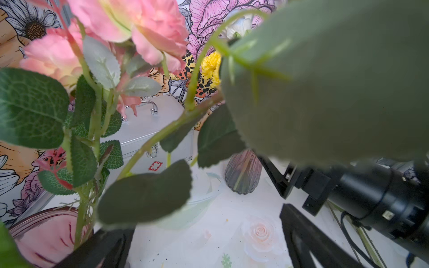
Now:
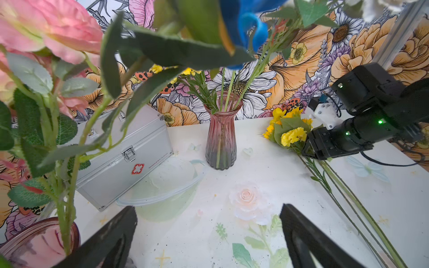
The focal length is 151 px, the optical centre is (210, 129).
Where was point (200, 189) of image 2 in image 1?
[212, 207]
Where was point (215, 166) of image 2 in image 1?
[233, 187]
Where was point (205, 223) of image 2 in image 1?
[211, 249]
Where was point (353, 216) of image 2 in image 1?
out of view
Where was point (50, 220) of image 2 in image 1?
[67, 210]
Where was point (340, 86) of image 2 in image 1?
moved
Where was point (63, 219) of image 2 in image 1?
[82, 217]
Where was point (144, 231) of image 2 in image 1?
[147, 234]
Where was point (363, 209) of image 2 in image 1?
out of view
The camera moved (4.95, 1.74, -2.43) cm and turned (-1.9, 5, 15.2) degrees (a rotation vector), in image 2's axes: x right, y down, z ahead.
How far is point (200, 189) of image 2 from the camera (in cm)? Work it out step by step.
In image 1: (212, 207)
Lens distortion: small, but non-square pixels can throw off triangulation
Depth by eye ≈ 44.0 cm
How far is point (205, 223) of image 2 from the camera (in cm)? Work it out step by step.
In image 1: (211, 249)
Lens distortion: small, but non-square pixels can throw off triangulation
Depth by eye ≈ 37.5 cm
